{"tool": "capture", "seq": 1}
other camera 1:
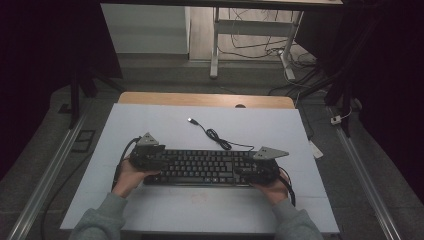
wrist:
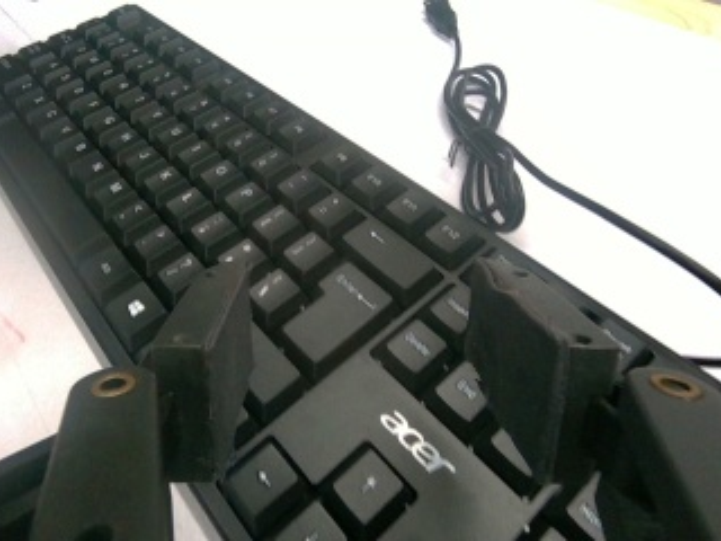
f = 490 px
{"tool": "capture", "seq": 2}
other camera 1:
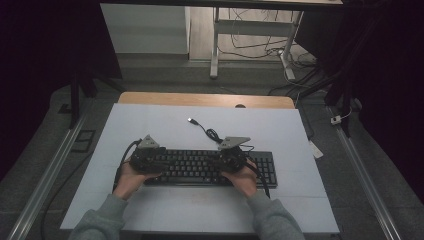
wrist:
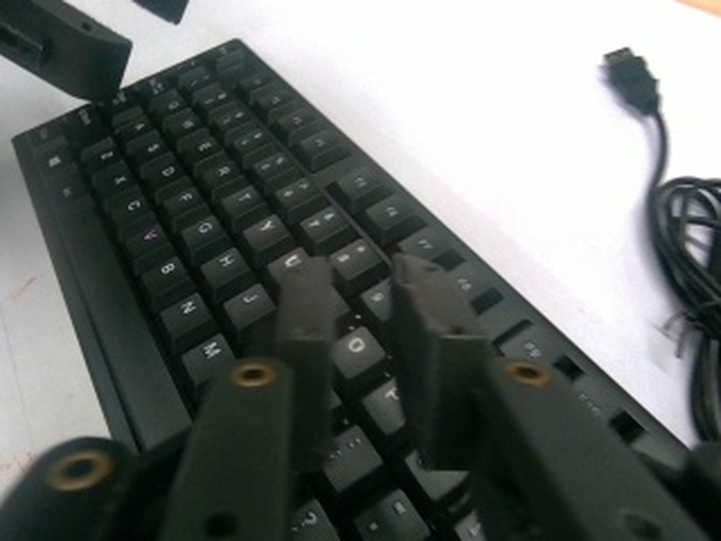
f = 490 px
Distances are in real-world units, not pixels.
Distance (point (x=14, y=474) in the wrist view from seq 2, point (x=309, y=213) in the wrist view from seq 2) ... 130 millimeters
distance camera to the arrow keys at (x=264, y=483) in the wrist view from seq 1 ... 124 millimeters
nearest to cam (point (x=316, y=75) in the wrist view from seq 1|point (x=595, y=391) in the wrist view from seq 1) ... point (x=595, y=391) in the wrist view from seq 1
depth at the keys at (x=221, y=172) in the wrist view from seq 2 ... 195 millimeters
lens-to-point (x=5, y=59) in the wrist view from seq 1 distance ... 264 millimeters
